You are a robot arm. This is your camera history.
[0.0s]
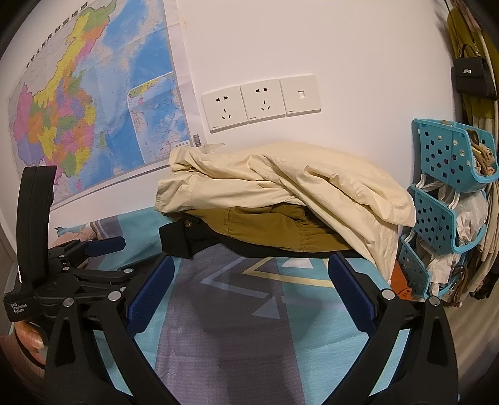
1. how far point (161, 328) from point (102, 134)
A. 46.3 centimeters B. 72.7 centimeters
A. 46.3 centimeters
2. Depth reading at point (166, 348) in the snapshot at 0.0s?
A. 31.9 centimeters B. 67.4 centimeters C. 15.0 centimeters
C. 15.0 centimeters
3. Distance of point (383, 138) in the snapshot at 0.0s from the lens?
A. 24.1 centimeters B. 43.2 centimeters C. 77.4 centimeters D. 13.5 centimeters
B. 43.2 centimeters
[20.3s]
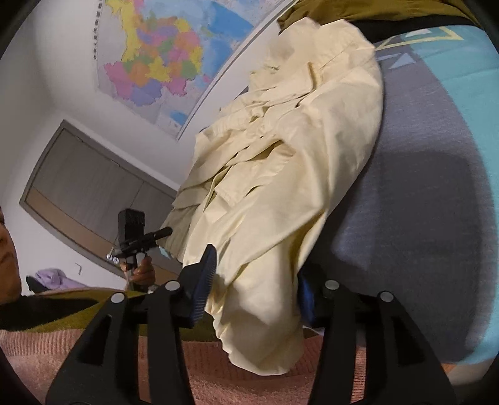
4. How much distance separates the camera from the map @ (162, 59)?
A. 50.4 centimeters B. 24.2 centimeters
A. 50.4 centimeters
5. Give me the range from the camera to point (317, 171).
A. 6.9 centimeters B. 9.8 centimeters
B. 9.8 centimeters
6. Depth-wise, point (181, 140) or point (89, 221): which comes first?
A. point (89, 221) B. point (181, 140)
B. point (181, 140)
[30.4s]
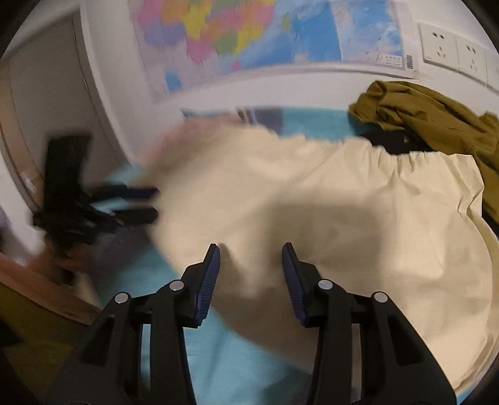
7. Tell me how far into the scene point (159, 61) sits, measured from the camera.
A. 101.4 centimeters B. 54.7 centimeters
B. 54.7 centimeters
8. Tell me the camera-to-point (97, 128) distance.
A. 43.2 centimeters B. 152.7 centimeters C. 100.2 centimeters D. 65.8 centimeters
C. 100.2 centimeters
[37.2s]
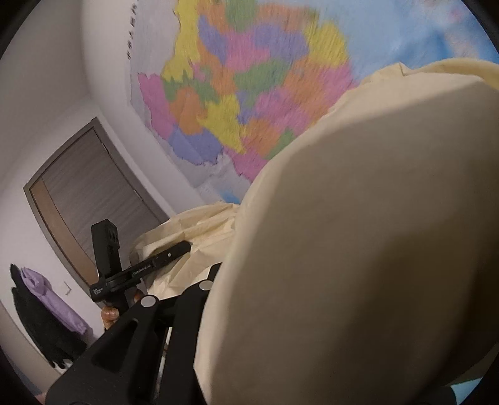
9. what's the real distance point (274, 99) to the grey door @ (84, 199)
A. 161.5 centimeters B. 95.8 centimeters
A. 161.5 centimeters
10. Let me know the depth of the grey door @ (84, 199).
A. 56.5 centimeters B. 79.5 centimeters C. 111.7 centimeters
C. 111.7 centimeters
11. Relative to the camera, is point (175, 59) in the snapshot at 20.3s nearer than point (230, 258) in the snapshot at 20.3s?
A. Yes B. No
B. No
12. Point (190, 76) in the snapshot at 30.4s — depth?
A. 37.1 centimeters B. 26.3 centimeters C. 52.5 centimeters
C. 52.5 centimeters
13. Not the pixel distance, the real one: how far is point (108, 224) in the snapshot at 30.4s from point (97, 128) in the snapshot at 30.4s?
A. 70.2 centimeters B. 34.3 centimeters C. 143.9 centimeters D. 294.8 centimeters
C. 143.9 centimeters
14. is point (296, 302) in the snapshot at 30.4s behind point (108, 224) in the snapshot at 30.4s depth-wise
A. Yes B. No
B. No
